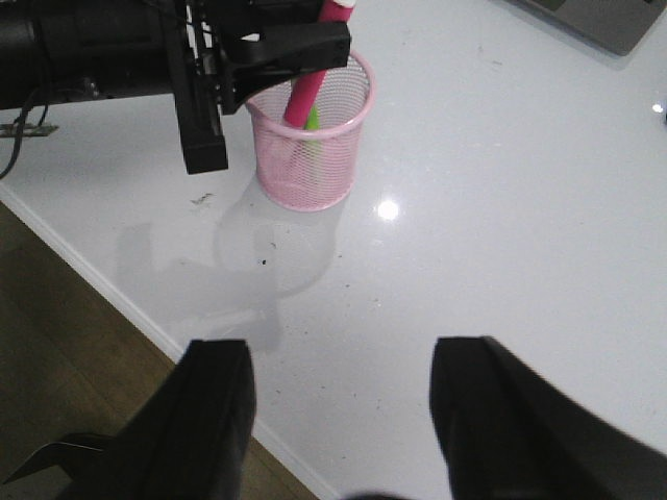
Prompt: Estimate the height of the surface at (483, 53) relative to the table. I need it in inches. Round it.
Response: 0in

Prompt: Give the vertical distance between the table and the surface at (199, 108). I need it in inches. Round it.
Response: 6in

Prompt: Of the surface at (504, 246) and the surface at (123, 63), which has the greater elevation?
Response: The surface at (123, 63)

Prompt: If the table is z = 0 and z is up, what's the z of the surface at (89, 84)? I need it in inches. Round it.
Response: 6in

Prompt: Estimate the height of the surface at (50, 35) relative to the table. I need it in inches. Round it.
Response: 7in

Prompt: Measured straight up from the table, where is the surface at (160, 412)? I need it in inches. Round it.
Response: 10in

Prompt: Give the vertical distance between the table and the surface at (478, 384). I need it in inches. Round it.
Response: 10in

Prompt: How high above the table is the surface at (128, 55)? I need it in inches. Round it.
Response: 7in

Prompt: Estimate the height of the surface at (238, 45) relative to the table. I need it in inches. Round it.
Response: 7in

